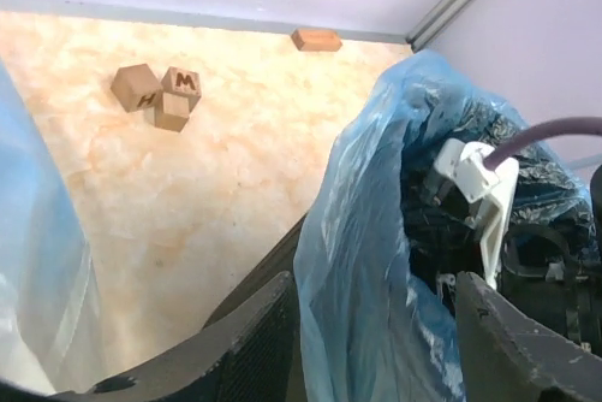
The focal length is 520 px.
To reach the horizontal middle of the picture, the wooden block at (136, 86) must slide right.
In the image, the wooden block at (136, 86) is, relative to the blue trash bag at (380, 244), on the left.
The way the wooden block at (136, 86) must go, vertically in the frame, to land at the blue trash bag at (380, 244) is down.
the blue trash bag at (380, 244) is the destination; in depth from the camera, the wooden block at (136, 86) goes closer
